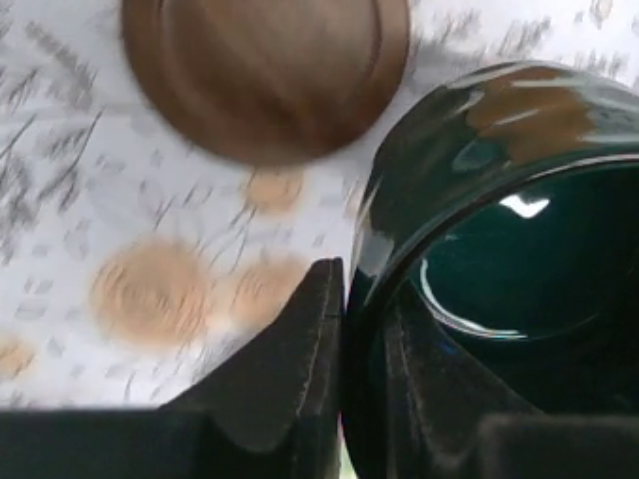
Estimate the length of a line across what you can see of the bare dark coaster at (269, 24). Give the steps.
Actual span ≈ 8.9 cm
Edges: (123, 24), (408, 24)
Apparent span = 408 − 123 = 285 px
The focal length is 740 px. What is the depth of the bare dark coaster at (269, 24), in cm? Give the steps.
Distance from the camera = focal length × actual span / apparent span = 740 × 8.9 / 285 = 23.1 cm
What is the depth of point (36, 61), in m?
0.23
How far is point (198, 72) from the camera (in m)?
0.23
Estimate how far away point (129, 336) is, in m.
0.25
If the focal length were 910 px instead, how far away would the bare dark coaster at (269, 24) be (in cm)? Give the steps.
Distance from the camera = focal length × actual span / apparent span = 910 × 8.9 / 285 = 28.4 cm
